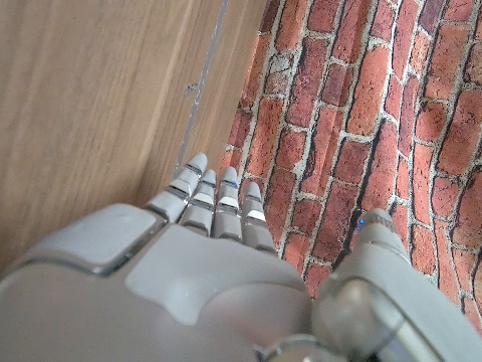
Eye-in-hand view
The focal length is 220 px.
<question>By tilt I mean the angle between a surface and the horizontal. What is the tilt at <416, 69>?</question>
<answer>66 degrees.</answer>
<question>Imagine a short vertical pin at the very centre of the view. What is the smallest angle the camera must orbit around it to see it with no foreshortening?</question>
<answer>5 degrees.</answer>
